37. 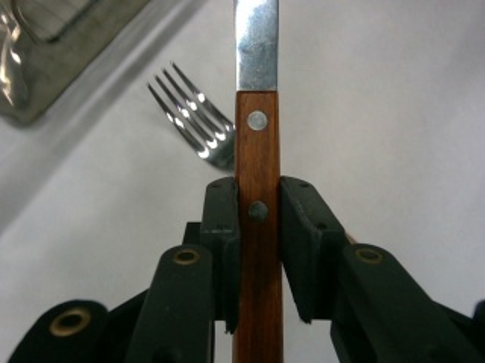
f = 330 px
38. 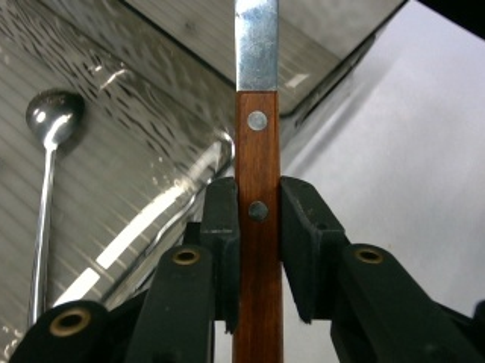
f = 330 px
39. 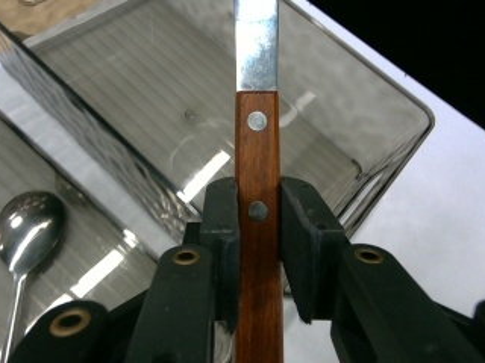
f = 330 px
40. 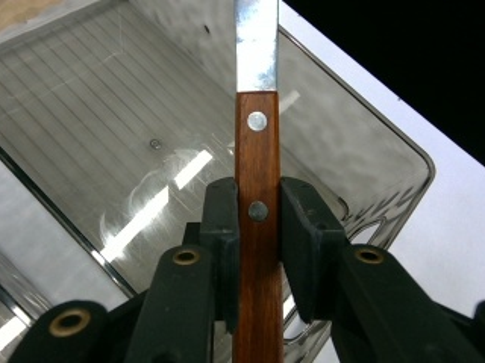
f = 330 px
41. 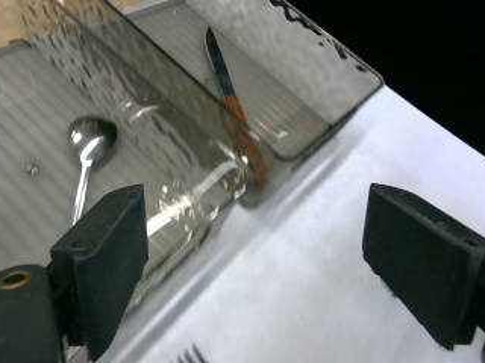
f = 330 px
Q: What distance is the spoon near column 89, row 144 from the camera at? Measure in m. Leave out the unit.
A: 0.256
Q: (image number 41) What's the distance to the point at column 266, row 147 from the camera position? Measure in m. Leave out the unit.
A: 0.214
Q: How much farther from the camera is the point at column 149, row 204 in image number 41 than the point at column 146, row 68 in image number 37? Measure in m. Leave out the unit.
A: 0.075
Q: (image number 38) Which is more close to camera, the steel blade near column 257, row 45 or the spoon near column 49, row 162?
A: steel blade
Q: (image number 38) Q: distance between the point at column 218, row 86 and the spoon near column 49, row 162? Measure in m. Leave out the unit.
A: 0.127
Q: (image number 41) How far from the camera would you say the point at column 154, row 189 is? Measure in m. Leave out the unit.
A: 0.259
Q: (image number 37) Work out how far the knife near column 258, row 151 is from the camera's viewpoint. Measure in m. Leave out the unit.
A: 0.086
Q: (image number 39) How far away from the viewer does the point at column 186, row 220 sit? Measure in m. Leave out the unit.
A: 0.160
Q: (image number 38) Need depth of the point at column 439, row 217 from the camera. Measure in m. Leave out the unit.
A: 0.249
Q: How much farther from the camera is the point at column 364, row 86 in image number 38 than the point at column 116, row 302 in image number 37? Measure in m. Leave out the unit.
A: 0.139
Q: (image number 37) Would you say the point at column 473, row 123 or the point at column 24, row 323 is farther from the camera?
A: point at column 473, row 123
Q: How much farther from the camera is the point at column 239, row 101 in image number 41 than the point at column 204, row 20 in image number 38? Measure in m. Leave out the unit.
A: 0.051
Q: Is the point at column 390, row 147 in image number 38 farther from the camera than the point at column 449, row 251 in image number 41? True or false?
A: true
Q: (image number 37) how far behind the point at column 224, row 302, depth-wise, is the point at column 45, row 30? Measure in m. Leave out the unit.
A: 0.063
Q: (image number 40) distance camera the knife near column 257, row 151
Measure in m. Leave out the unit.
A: 0.087
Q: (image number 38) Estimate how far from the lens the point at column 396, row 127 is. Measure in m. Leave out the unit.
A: 0.276
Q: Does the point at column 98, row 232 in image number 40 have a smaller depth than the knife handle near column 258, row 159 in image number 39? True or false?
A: false
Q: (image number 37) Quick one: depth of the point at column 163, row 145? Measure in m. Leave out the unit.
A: 0.168
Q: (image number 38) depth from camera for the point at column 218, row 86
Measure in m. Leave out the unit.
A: 0.173
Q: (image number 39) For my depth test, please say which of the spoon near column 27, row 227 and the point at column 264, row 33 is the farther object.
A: spoon near column 27, row 227
